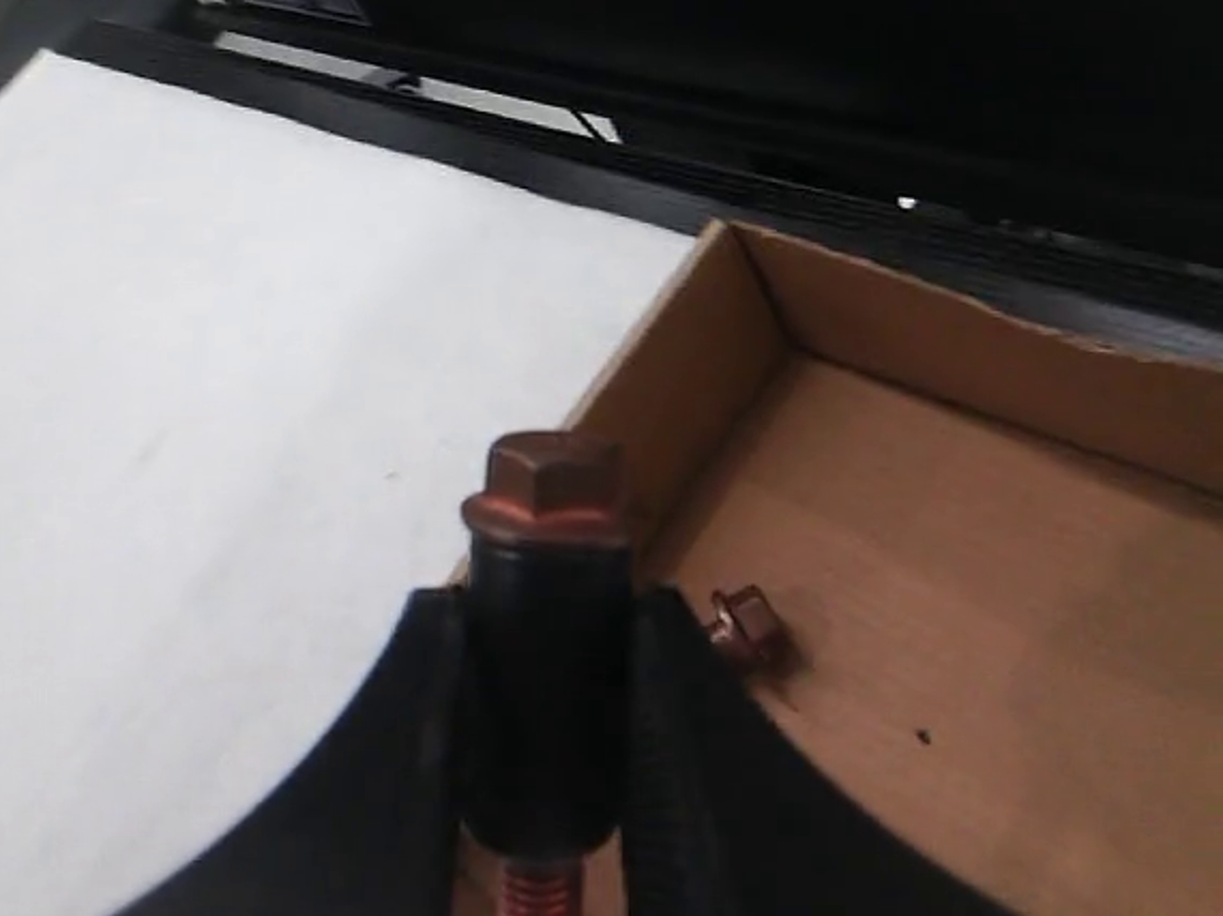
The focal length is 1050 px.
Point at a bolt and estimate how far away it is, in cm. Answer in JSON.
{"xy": [747, 633], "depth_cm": 22.9}
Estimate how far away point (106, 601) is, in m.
0.327
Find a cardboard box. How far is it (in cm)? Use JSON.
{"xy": [968, 494], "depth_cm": 22.8}
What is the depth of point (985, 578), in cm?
21.7
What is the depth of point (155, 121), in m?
0.501
